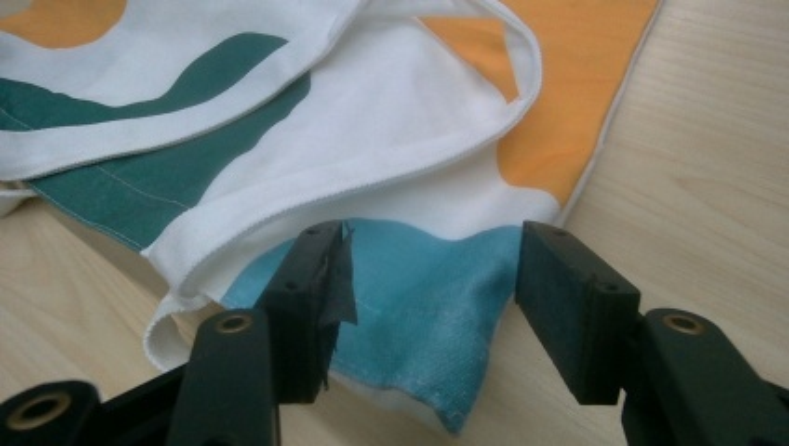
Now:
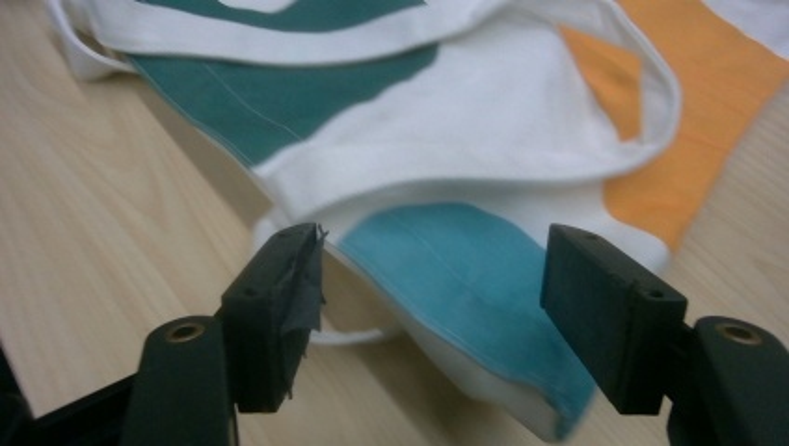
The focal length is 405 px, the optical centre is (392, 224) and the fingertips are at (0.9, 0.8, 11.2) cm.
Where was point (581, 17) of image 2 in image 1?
[431, 3]
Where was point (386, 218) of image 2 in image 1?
[268, 258]
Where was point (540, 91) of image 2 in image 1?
[409, 86]
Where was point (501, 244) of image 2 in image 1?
[393, 247]
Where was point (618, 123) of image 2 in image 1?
[503, 89]
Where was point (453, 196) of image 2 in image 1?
[332, 215]
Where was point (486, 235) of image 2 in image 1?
[375, 243]
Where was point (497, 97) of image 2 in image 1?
[369, 105]
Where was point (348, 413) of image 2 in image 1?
out of view
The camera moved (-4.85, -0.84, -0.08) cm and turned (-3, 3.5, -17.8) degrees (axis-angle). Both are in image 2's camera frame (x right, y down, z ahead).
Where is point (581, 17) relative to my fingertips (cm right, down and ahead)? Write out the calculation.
Match in image 1: (431, 3)
Lens distortion: small
With the camera's turn undone = (431, 3) rotated by (3, -3.5, 17.8) degrees = (478, -3)
Disparity in x = 478 - 581 = -103 px
Pixels from centre = 478 - 392 = 86 px
Depth = (focal length · move right - pixels from centre · move ahead) / disparity = (405 · (-4.85) - 86 · (-0.08)) / (-103) = (-1964.25 - (-6.88)) / (-103) = -1957.37 / (-103) = 19.0 cm
Right of the camera ≈ 8.9 cm
Down from the camera ≈ -9.9 cm
Offset = (right, down, depth) - fingertips = (8.9, -9.9, 19.0) - (0.9, 0.8, 11.2) = (8.0, -10.7, 7.8) cm
Is that point where the fingertips would close? no
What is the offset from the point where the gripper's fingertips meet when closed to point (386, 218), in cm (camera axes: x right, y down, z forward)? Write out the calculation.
Match in image 1: (268, 258)
Lens distortion: small
With the camera's turn undone = (268, 258) rotated by (3, -3.5, 17.8) degrees = (240, 193)
Disparity in x = 240 - 386 = -146 px
Pixels from centre = 240 - 392 = -152 px
Depth = (focal length · move right - pixels from centre · move ahead) / disparity = (405 · (-4.85) - (-152) · (-0.08)) / (-146) = (-1964.25 - 12.16) / (-146) = -1976.41 / (-146) = 13.5 cm
Right of the camera = (x - centre x) · depth / focal length = (386 - 392) · 13.5 / 405 = -0.2 cm
Down from the camera = (y - centre y) · depth / focal length = (218 - 224) · 13.5 / 405 = -0.2 cm
Offset = (right, down, depth) - fingertips = (-0.2, -0.2, 13.5) - (0.9, 0.8, 11.2) = (-1.1, -1.0, 2.3) cm
Is that point where the fingertips would close? no
